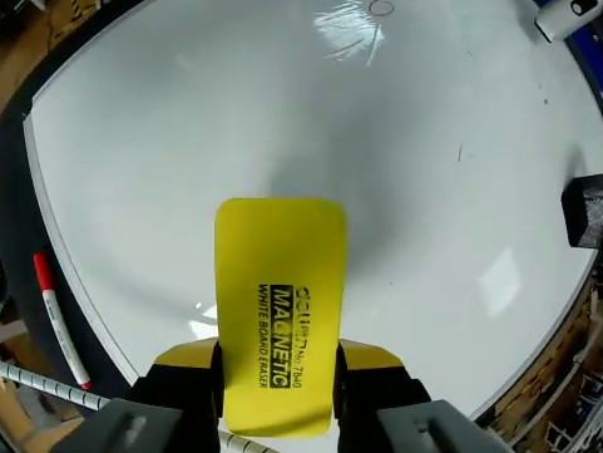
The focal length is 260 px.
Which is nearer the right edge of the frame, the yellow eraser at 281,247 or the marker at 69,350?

the yellow eraser

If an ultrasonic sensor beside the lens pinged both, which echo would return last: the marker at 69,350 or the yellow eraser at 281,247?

the marker

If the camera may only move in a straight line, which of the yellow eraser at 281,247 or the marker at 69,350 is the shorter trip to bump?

the yellow eraser

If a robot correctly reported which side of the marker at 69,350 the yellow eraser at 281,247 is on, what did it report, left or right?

right

